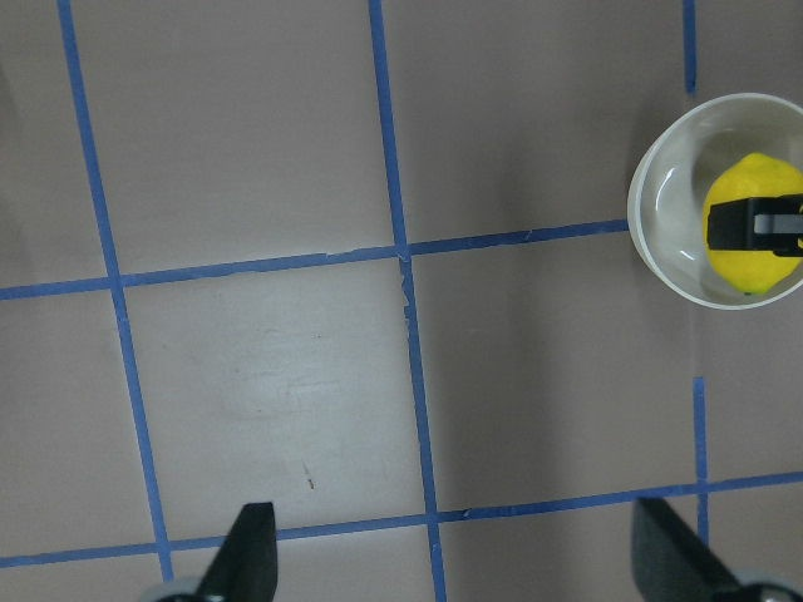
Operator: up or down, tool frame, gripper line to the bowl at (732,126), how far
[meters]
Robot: 0.162 metres up
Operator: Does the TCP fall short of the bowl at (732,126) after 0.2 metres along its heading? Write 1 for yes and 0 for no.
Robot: 1
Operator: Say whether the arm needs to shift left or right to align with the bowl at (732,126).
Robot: right
